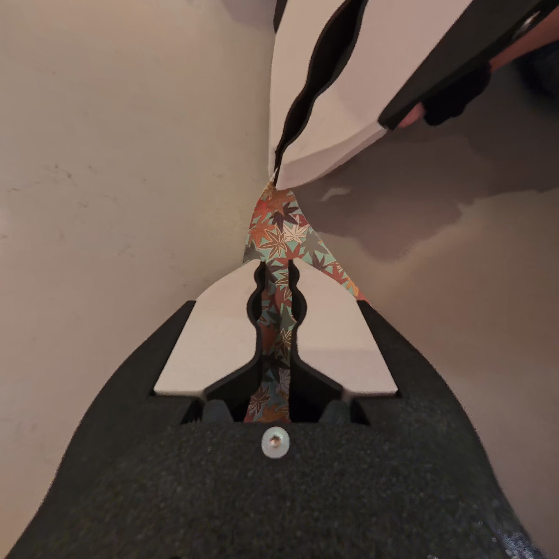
excess range of point column 156, row 126 relative to point column 111, row 450 - 11 centimeters
sensor-to-point column 397, row 222 distance - 15 centimeters
depth at point column 540, row 58 - 14 centimeters
point column 173, row 12 distance from lens - 16 centimeters
depth reading for point column 551, row 237 - 14 centimeters
depth at point column 550, row 25 - 9 centimeters
